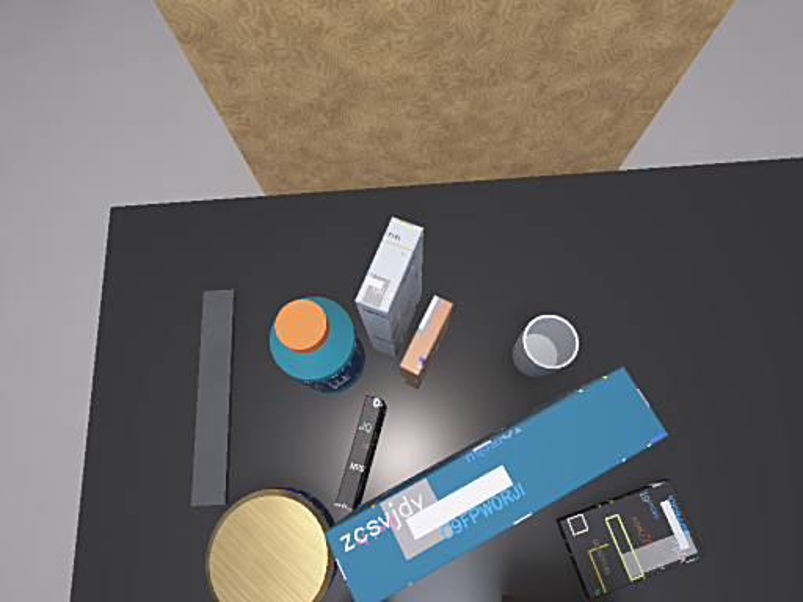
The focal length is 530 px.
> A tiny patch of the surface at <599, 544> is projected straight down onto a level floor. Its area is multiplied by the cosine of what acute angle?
0°
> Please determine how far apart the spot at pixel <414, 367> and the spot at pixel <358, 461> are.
7 cm
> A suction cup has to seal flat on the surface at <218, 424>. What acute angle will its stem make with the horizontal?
89°
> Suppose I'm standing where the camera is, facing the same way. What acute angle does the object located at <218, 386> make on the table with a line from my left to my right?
87°
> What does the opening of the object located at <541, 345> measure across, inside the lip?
3 cm
